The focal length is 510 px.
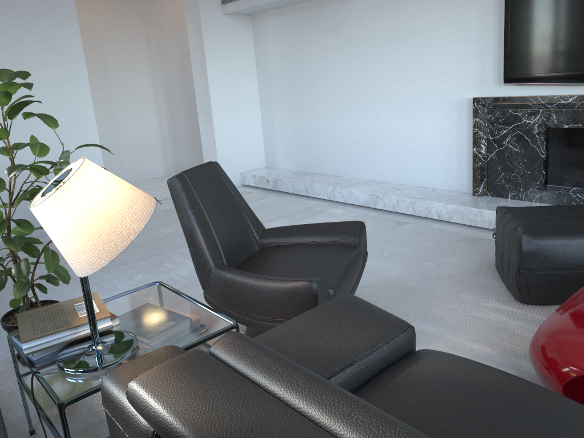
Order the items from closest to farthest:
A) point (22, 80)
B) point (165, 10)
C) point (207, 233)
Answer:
point (207, 233), point (22, 80), point (165, 10)

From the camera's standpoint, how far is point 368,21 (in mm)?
4482

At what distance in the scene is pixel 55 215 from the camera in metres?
1.37

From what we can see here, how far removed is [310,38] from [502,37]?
6.56 feet

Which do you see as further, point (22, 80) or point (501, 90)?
point (22, 80)

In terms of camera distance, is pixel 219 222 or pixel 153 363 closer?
pixel 153 363

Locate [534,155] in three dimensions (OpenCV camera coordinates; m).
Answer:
(1.73, -0.31, 3.61)

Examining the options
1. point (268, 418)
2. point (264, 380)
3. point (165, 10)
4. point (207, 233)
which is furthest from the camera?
point (165, 10)

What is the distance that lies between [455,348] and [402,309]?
432mm

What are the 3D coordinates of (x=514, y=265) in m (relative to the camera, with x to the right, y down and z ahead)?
(1.11, 0.33, 2.53)

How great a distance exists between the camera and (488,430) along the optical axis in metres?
1.18

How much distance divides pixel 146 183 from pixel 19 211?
2.19 m

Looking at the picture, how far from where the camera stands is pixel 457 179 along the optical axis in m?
4.16

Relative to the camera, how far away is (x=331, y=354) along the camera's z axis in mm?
1467

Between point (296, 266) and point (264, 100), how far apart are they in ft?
12.6

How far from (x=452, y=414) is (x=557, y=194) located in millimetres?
2791

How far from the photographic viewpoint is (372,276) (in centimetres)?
300

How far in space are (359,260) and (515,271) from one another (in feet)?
2.62

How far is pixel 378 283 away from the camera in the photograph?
2891 millimetres

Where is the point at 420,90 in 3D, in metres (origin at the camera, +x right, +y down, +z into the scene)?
(1.08, -0.91, 4.24)

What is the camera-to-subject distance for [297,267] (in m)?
2.27

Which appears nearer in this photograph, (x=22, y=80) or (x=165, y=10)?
(x=22, y=80)

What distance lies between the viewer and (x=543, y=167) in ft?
11.8
